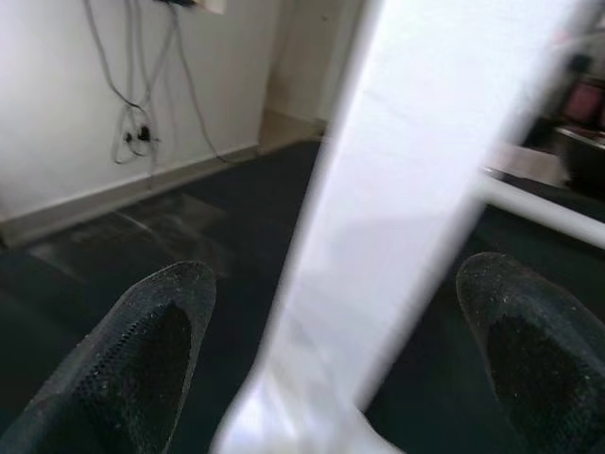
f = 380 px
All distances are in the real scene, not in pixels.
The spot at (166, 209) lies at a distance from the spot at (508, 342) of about 302 mm.
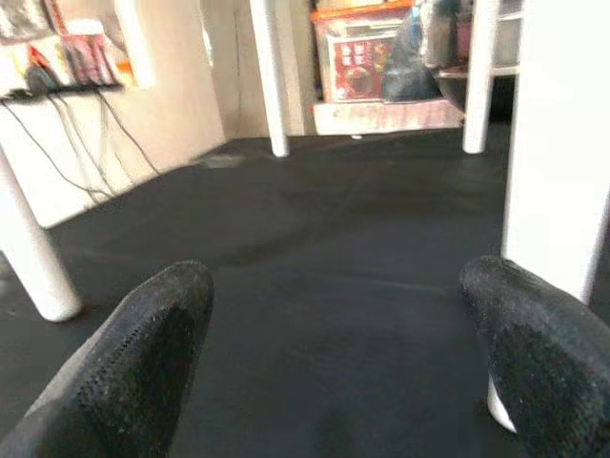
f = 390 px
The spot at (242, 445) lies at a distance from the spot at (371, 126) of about 1075 mm.
